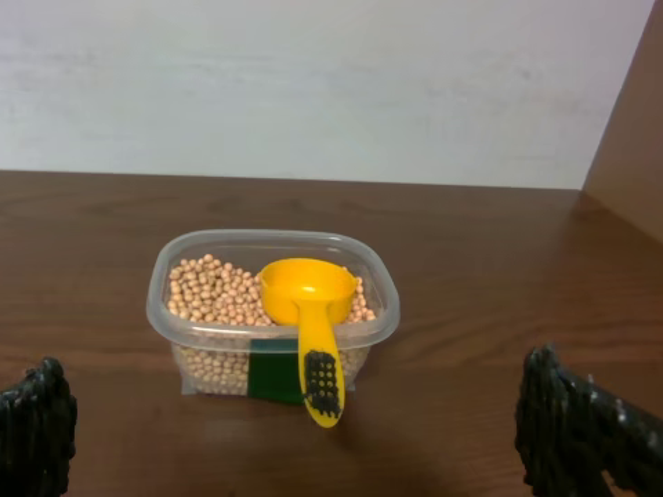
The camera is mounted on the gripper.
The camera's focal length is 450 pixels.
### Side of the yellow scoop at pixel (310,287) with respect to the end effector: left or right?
right

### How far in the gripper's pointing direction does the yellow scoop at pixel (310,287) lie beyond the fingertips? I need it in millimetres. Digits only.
205

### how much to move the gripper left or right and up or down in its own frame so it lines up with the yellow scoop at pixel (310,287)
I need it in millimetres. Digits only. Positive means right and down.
(16, 87)

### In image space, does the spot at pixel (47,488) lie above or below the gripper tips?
below

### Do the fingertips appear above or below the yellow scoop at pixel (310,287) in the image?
below

